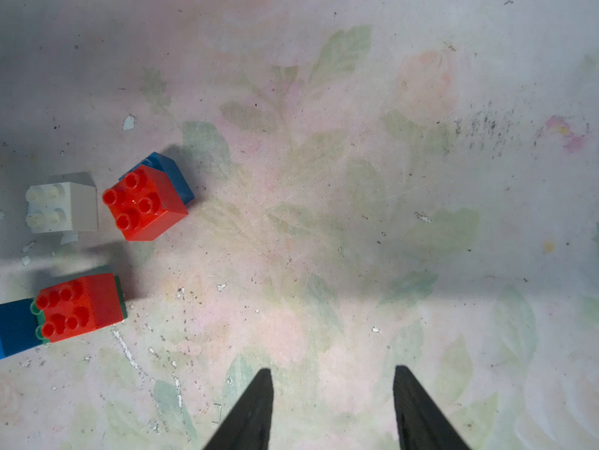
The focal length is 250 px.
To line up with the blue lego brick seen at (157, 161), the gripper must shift left.
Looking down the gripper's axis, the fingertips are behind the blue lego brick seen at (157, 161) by 110 mm.
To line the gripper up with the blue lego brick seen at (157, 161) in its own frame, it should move 116 mm left and 50 mm up.
